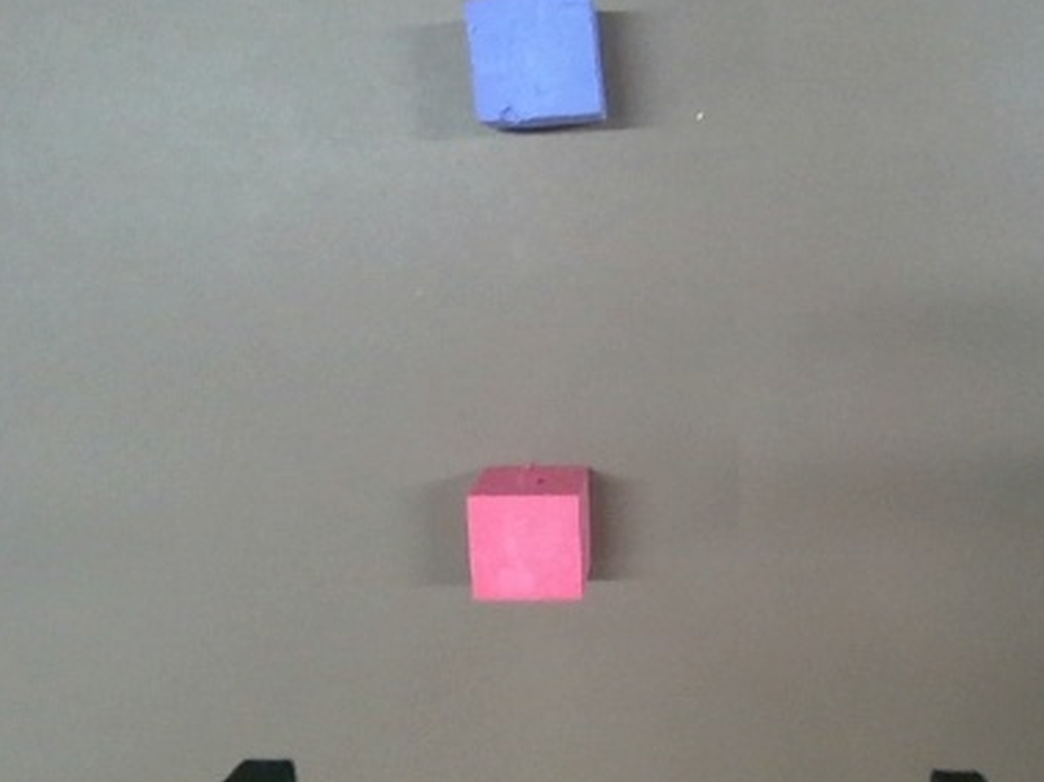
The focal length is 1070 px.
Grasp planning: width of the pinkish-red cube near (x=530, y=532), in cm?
7

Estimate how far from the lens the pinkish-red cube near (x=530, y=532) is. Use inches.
22

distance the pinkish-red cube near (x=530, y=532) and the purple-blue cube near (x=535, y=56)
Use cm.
24

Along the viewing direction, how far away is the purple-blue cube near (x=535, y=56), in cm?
52

